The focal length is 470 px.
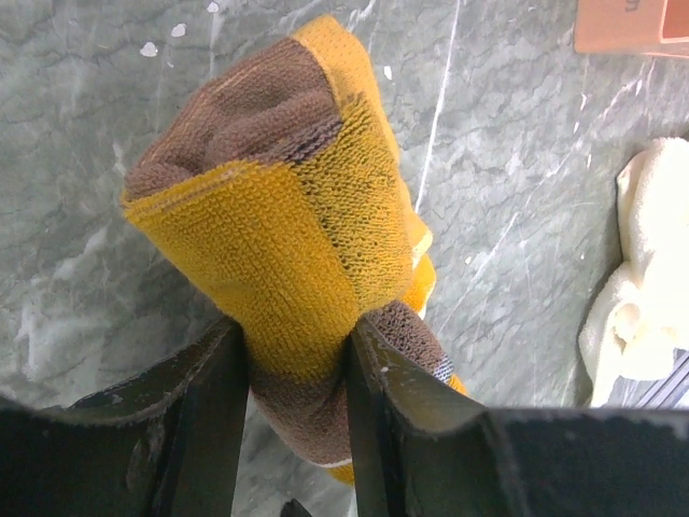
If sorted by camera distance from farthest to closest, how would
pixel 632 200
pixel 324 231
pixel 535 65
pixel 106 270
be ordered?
pixel 632 200, pixel 535 65, pixel 106 270, pixel 324 231

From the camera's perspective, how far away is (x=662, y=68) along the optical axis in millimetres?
348

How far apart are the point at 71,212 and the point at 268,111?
63mm

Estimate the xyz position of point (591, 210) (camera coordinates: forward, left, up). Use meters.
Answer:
(0.325, -0.168, 0.033)

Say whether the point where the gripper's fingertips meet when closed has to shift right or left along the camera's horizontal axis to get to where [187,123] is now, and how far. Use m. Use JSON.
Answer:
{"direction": "left", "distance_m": 0.024}

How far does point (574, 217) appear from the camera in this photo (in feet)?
1.02

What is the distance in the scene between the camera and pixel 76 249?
0.414 ft

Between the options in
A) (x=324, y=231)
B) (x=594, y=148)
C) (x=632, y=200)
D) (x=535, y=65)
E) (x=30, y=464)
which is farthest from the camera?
(x=632, y=200)

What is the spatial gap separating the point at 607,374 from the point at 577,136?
0.638 ft

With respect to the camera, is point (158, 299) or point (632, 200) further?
point (632, 200)

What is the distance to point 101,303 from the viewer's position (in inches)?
5.25

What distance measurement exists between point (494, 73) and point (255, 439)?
0.20m

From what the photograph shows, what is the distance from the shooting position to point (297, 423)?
0.14 meters

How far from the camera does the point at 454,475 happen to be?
0.153ft

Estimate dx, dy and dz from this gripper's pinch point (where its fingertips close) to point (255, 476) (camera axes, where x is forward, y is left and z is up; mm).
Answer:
(38, 21, -71)

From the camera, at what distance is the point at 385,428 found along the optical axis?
72 mm

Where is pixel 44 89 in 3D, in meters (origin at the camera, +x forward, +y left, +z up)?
(0.114, 0.077, 0.043)

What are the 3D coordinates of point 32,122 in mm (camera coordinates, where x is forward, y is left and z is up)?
(113, 80, 35)

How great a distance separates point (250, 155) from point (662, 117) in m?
0.38

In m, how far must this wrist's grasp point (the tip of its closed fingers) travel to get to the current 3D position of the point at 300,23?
0.10

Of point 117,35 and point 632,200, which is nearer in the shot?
point 117,35

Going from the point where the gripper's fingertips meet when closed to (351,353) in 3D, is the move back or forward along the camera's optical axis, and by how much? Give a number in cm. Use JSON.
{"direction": "back", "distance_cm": 2.2}

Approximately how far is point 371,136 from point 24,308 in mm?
103

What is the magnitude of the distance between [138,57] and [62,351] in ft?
0.28

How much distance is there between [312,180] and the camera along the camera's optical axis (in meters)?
0.10

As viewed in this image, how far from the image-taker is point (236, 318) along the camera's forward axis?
0.395ft

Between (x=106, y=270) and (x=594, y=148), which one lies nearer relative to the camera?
(x=106, y=270)
